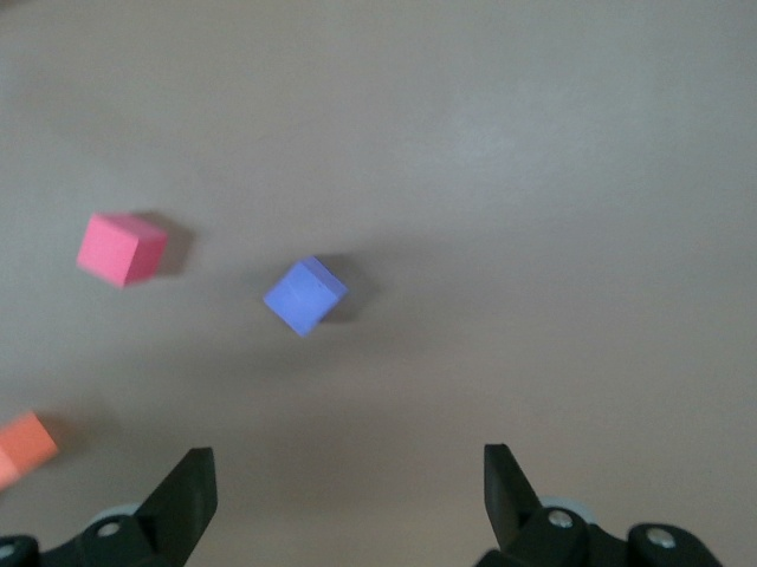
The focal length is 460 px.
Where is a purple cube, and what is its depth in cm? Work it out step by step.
Location: (309, 292)
Endpoints: (283, 318), (328, 270)
Apparent size = sqrt((328 - 283)^2 + (318 - 270)^2) = 66 px
Physical size: about 7.4 cm
Depth = focal length * physical size / apparent size = 460 * 7.4 / 66 = 51.6 cm
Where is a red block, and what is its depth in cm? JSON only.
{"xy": [27, 445], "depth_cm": 60.9}
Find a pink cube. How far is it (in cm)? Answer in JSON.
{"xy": [122, 248], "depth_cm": 49.0}
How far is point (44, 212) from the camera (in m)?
0.56
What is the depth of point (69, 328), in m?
0.59
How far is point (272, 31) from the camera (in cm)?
48.5
